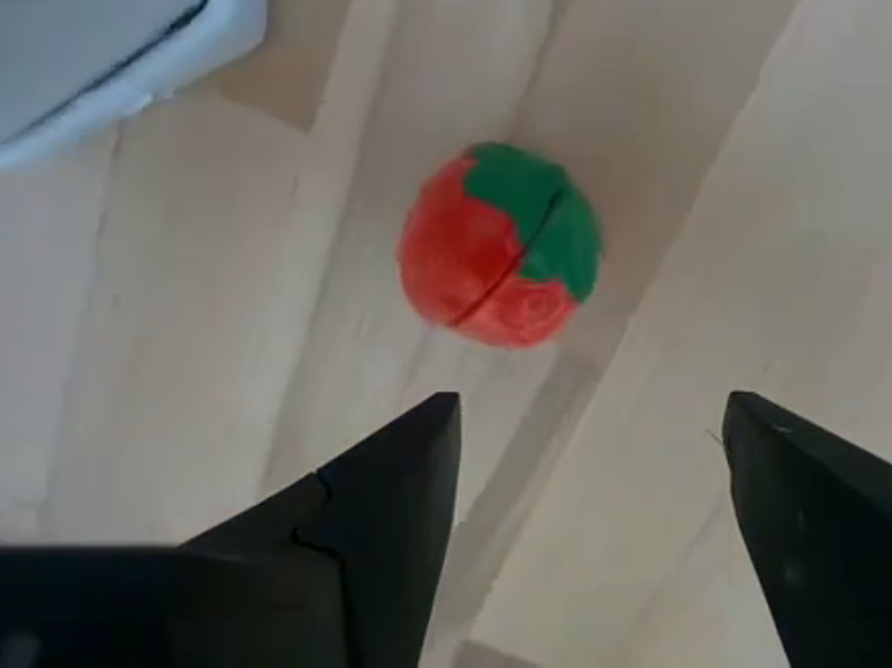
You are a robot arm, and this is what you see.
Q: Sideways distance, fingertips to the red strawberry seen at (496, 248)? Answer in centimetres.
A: About 1.8 centimetres to the left, I think.
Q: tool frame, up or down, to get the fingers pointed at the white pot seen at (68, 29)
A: Go up.
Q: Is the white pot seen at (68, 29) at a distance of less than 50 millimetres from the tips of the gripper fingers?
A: No.
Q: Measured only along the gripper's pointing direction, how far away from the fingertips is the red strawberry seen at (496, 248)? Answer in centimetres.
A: Roughly 2.2 centimetres.
